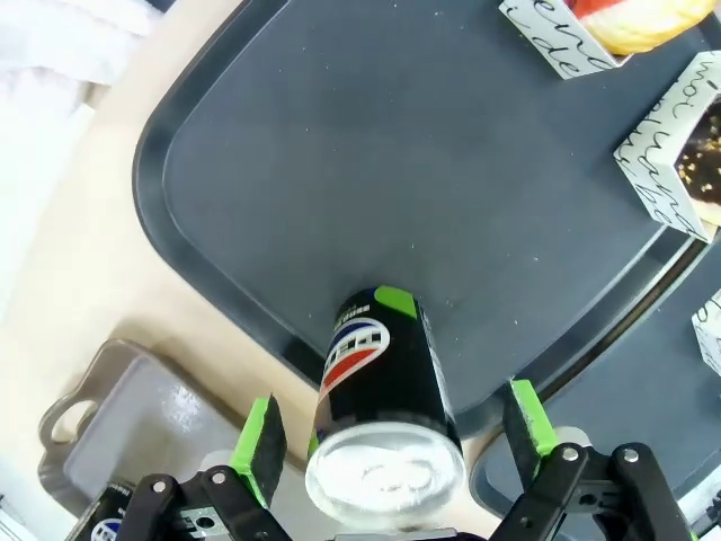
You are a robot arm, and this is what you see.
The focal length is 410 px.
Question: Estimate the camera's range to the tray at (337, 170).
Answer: 19.7 centimetres

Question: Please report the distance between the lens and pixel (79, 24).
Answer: 16.9 centimetres

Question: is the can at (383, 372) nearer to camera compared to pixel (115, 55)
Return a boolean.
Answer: true

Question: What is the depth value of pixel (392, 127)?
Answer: 18.8 centimetres

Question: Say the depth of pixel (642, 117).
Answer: 17.6 centimetres

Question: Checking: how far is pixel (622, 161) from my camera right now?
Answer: 18.0 centimetres

